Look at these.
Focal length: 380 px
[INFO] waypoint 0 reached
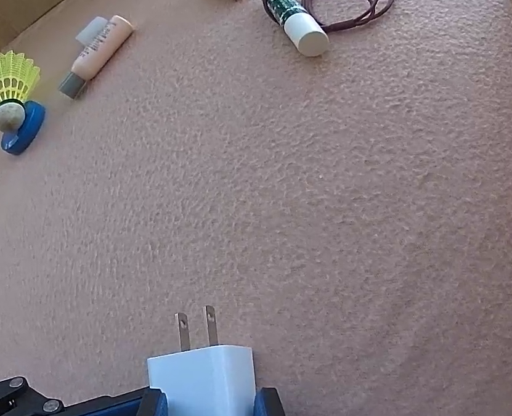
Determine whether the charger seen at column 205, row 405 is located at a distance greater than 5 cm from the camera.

Yes

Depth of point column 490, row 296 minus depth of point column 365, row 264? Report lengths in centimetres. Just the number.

-2

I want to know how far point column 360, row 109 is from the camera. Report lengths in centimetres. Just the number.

15

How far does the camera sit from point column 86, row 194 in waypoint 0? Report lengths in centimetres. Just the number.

21

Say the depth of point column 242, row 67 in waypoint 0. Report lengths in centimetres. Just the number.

19

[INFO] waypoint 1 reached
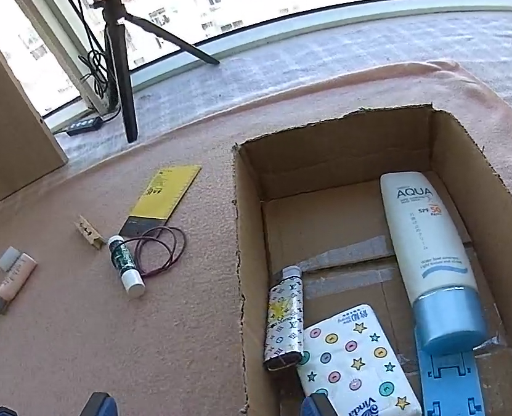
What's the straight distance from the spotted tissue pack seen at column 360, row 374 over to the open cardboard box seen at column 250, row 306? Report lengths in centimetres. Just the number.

7

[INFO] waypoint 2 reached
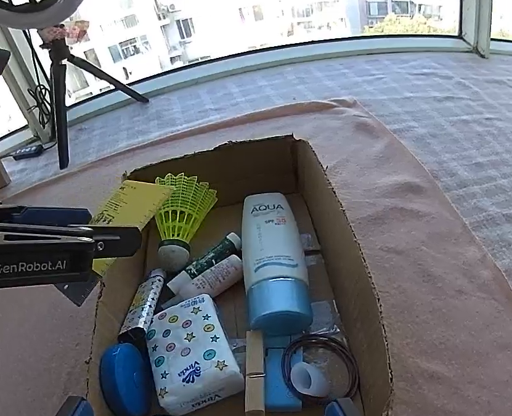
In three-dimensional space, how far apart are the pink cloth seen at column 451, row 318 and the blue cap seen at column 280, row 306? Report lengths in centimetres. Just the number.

14

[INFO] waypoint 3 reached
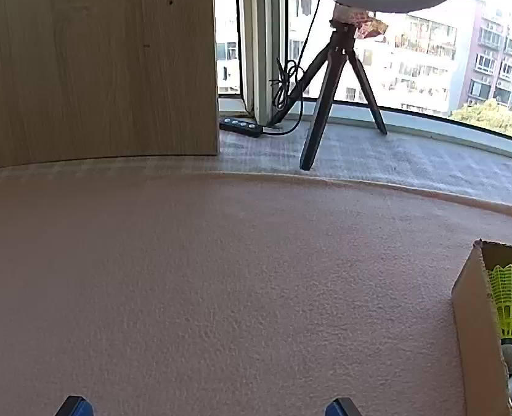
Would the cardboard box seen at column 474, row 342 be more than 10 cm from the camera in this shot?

Yes

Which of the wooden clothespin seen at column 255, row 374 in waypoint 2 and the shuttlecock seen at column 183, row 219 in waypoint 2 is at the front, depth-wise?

wooden clothespin

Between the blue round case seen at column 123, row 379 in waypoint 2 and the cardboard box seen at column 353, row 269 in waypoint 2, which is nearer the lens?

blue round case

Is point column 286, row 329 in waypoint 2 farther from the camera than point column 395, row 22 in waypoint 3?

No

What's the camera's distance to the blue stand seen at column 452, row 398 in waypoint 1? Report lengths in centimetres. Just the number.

17

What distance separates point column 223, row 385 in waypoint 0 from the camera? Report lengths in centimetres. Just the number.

11

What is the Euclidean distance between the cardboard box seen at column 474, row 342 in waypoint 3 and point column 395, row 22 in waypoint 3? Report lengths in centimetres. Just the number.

51

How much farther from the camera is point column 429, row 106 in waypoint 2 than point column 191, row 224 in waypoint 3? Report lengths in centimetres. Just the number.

13

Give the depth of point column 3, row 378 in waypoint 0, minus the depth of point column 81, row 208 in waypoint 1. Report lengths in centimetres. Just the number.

-22

